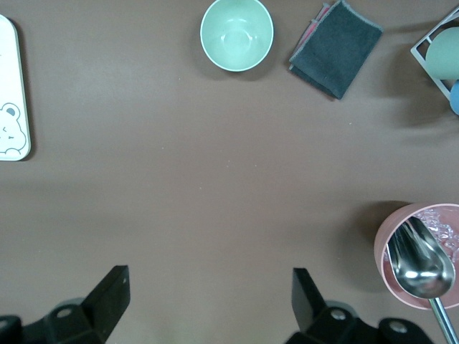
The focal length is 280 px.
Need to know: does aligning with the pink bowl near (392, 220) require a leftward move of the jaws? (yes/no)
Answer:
no
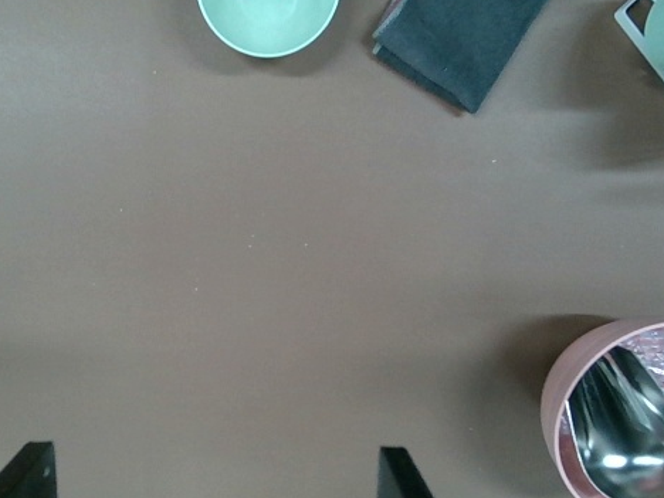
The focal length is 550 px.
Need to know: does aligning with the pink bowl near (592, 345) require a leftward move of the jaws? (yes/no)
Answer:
no
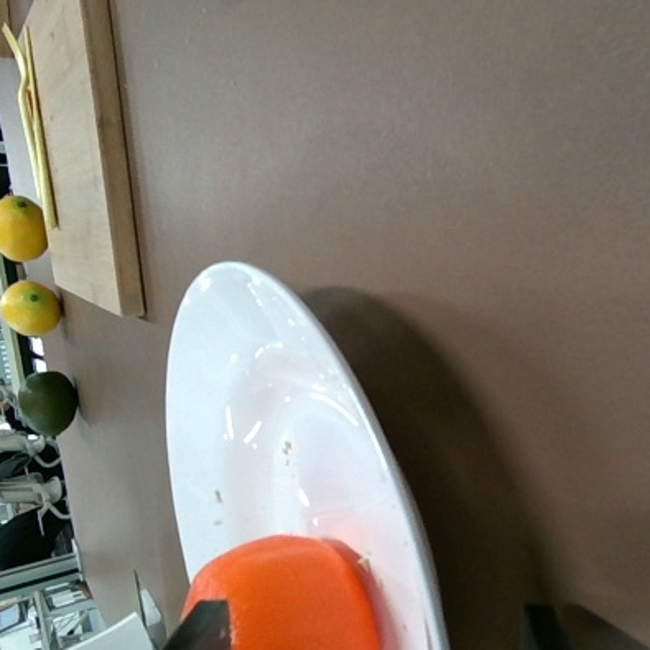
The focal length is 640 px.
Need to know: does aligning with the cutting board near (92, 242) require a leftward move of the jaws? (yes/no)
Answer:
yes
